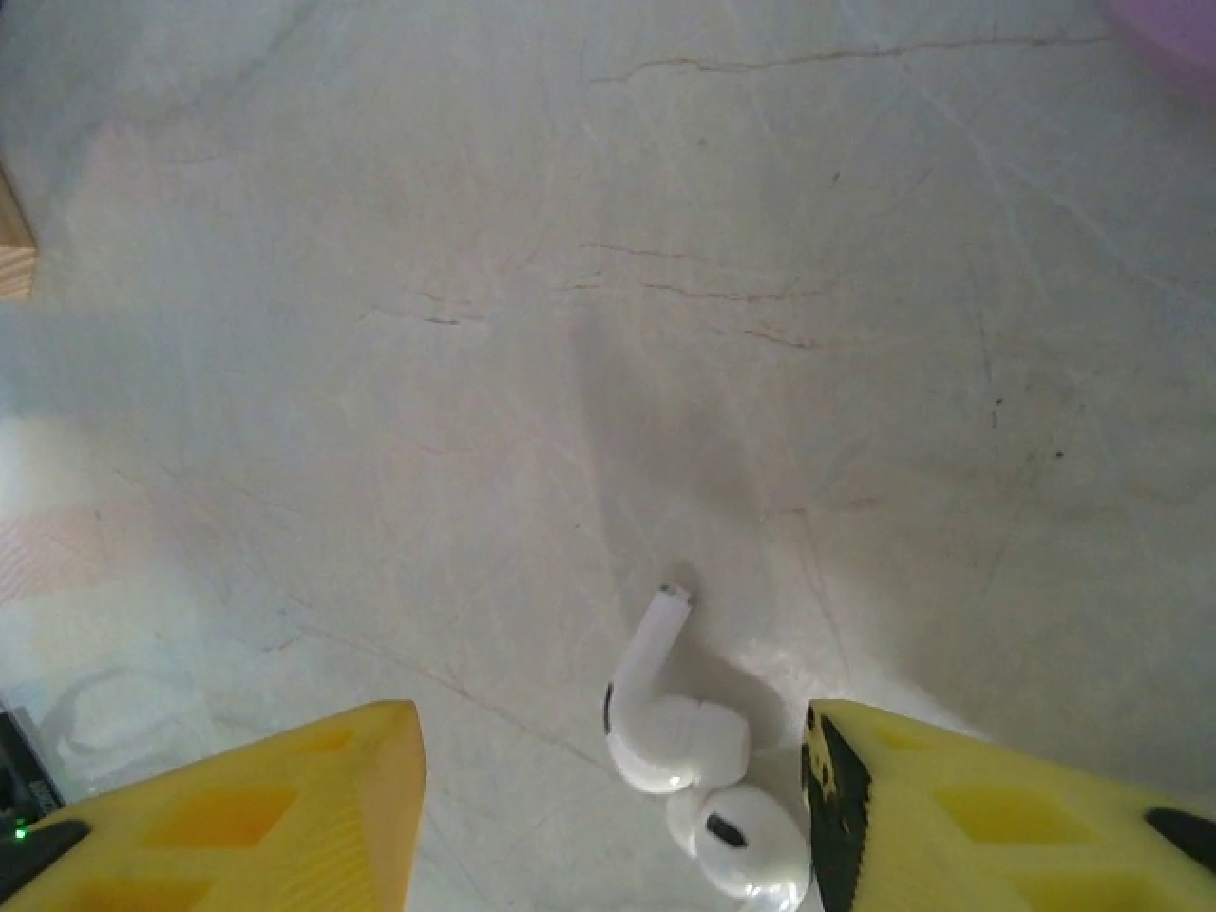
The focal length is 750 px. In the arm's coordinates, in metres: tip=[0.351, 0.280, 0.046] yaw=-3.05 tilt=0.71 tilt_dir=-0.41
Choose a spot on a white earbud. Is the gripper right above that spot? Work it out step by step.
White earbud: pixel (749, 850)
Spot straight below the gripper: (733, 656)
Gap right in the picture ≈ 0.010 m
Gap up in the picture ≈ -0.023 m
Picture right, in the arm's axes = (cos(yaw), sin(yaw)) = (cos(-3.05), sin(-3.05)) = (-0.996, -0.091)
Picture up, in the arm's axes = (-sin(yaw), cos(yaw)) = (0.091, -0.996)
Move = gap right * picture right + gap up * picture up = 0.010 * (-0.996, -0.091) + (-0.023) * (0.091, -0.996) = (-0.012, 0.022) m
Target = tip + move = (0.351, 0.280) + (-0.012, 0.022) = (0.339, 0.302) m
Length of the move = sqrt((-0.012)^2 + 0.022^2) = 0.025 m
Lined up (within 0.02 m)? 0.025 >= 0.02, so no
